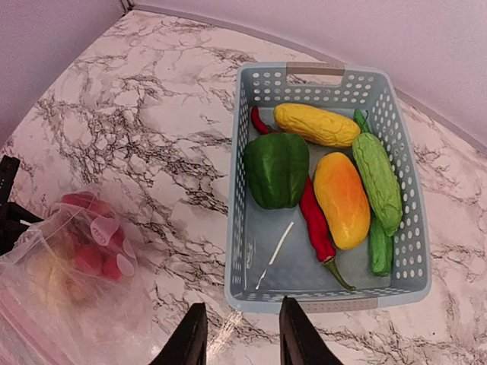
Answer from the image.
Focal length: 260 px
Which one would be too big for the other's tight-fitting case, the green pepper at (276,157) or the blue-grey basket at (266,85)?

The blue-grey basket.

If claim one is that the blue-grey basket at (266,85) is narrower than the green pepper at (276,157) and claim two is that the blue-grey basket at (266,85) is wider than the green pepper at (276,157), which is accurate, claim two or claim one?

Claim two.

